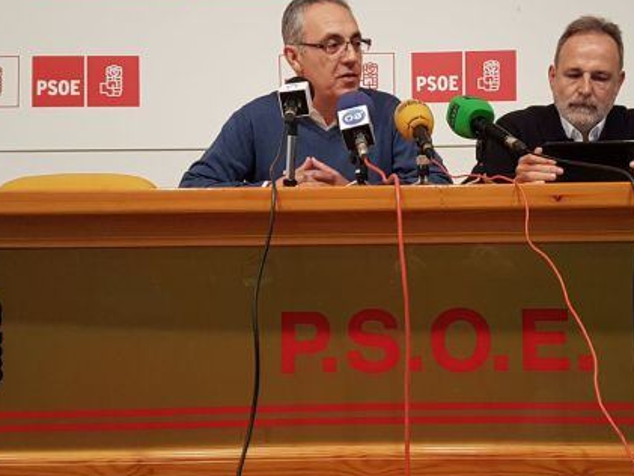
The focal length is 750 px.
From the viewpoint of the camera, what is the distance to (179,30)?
2.61m

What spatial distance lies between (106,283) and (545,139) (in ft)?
4.48

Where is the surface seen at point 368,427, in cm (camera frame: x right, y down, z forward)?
(7, 26, 106)

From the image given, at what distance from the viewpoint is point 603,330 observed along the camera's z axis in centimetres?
101

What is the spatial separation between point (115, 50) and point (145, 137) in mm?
315

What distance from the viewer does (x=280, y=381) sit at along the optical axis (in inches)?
42.5

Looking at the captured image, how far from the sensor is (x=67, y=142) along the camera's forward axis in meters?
2.68

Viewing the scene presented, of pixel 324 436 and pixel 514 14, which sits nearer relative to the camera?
pixel 324 436

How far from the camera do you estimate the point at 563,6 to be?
2.43 m

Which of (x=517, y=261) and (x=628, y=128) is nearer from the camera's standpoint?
(x=517, y=261)

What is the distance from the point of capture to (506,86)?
2474mm

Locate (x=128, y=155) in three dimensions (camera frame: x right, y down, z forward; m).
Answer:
(-0.63, -0.28, 2.66)

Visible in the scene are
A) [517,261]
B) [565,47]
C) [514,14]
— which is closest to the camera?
[517,261]

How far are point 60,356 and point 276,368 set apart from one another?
0.31 meters

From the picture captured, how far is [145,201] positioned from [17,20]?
6.38ft

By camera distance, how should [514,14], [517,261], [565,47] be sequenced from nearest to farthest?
1. [517,261]
2. [565,47]
3. [514,14]

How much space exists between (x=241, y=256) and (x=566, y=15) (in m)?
1.81

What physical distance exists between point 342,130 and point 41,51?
1.88 m

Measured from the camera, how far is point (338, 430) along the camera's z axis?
107 cm

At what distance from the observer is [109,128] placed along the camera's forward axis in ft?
8.71

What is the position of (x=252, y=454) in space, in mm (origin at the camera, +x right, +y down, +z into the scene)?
(-86, 297, 1067)

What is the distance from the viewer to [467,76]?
248cm
